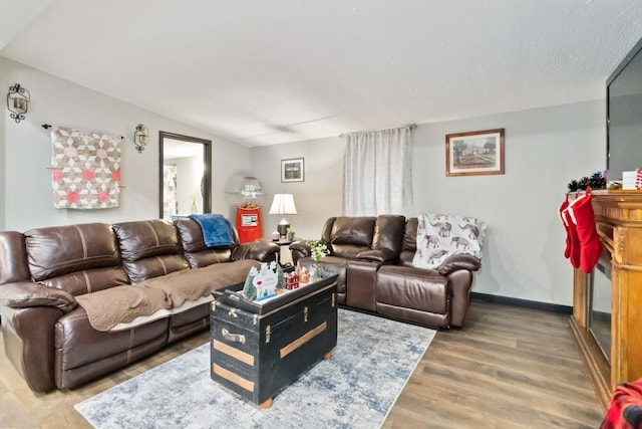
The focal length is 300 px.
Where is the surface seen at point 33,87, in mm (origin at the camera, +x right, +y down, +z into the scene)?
(-2971, -1307, 3062)

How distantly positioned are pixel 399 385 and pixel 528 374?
0.92 metres

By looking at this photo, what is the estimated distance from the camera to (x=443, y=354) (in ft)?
7.57

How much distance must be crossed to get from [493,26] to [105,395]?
134 inches

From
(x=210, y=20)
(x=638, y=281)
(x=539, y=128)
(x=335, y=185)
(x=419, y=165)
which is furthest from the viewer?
(x=335, y=185)

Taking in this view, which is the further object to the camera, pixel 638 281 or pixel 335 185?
pixel 335 185

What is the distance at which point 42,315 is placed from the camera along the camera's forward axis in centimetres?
177

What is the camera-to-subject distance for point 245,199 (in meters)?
5.46

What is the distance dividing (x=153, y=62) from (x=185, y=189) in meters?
3.70

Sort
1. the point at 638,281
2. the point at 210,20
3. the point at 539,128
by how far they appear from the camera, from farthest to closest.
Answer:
the point at 539,128 > the point at 210,20 > the point at 638,281

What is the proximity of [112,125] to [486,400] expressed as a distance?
4.65 meters

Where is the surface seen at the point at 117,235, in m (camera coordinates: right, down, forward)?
(-1.93, 0.20, 2.81)

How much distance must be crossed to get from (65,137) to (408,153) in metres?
4.03

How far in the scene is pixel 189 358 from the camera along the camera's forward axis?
7.34 ft

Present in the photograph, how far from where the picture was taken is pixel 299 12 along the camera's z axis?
6.66ft

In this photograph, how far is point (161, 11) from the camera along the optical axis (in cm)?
214

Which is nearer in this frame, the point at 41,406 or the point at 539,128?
the point at 41,406

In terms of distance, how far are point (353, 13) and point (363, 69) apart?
0.67 meters

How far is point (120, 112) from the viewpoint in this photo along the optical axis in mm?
3785

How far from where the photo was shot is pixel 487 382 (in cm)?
194

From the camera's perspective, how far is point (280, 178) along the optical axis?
5234mm

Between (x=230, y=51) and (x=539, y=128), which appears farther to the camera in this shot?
(x=539, y=128)

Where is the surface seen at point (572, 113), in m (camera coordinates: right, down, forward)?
(2.59, -1.04, 3.05)
